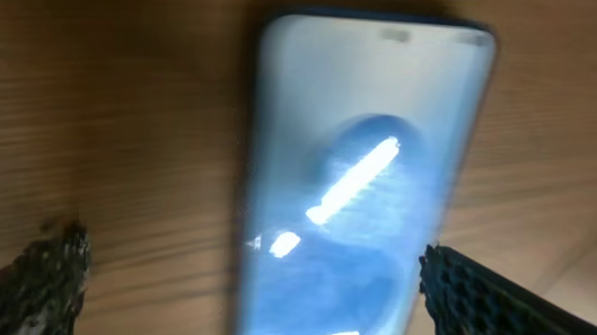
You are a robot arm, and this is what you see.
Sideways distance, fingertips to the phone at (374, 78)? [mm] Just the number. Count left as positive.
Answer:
-34
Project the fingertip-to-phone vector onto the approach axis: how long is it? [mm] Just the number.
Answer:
33
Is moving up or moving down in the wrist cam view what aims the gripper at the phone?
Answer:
up
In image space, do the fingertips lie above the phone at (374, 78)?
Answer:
no
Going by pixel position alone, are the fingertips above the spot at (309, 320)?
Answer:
yes
